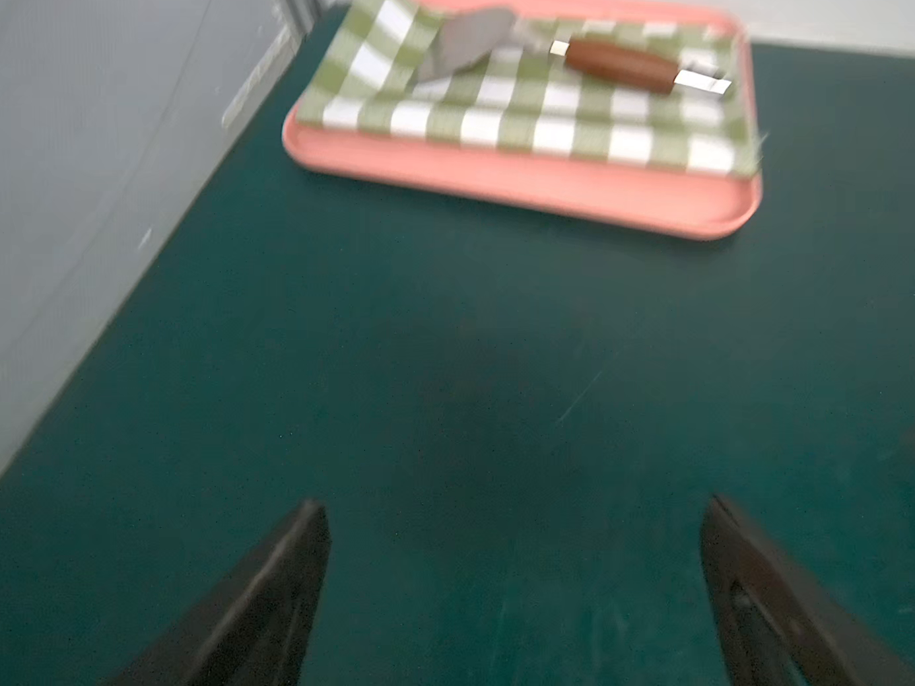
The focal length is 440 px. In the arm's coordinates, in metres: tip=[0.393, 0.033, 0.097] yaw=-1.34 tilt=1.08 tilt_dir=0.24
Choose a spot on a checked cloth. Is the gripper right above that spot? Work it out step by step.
Checked cloth: pixel (570, 132)
Where the gripper would land: (519, 570)
Offset right in the picture ≈ 0.037 m
Offset up in the picture ≈ 0.228 m
Picture right, in the arm's axes = (cos(yaw), sin(yaw)) = (cos(-1.34), sin(-1.34)) = (0.229, -0.973)
Picture up, in the arm's axes = (-sin(yaw), cos(yaw)) = (0.973, 0.229)
Move = offset right · picture right + offset up · picture up = 0.037 · (0.229, -0.973) + 0.228 · (0.973, 0.229) = (0.230, 0.016) m
Goal = tip + move = (0.393, 0.033) + (0.230, 0.016) = (0.623, 0.049) m
Distance to move = √(0.230² + 0.016²) = 0.231 m
Lined up (within 0.02 m)? 0.231 ≥ 0.02, so no
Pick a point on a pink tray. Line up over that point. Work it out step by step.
Pink tray: pixel (501, 181)
Where the gripper would land: (519, 570)
Offset right in the picture ≈ -0.009 m
Offset up in the picture ≈ 0.198 m
Picture right, in the arm's axes = (cos(yaw), sin(yaw)) = (cos(-1.34), sin(-1.34)) = (0.229, -0.973)
Picture up, in the arm's axes = (-sin(yaw), cos(yaw)) = (0.973, 0.229)
Move = offset right · picture right + offset up · picture up = -0.009 · (0.229, -0.973) + 0.198 · (0.973, 0.229) = (0.191, 0.054) m
Goal = tip + move = (0.393, 0.033) + (0.191, 0.054) = (0.584, 0.087) m
Distance to move = √(0.191² + 0.054²) = 0.198 m
Lined up before moving (within 0.02 m)? 0.198 ≥ 0.02, so no
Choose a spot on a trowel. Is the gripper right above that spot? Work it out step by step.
Trowel: pixel (619, 63)
Where the gripper would land: (519, 570)
Offset right in the picture ≈ 0.076 m
Offset up in the picture ≈ 0.288 m
Picture right, in the arm's axes = (cos(yaw), sin(yaw)) = (cos(-1.34), sin(-1.34)) = (0.229, -0.973)
Picture up, in the arm's axes = (-sin(yaw), cos(yaw)) = (0.973, 0.229)
Move = offset right · picture right + offset up · picture up = 0.076 · (0.229, -0.973) + 0.288 · (0.973, 0.229) = (0.298, -0.008) m
Goal = tip + move = (0.393, 0.033) + (0.298, -0.008) = (0.691, 0.025) m
Distance to move = √(0.298² + (-0.008)²) = 0.298 m
Lined up (within 0.02 m)? 0.298 ≥ 0.02, so no
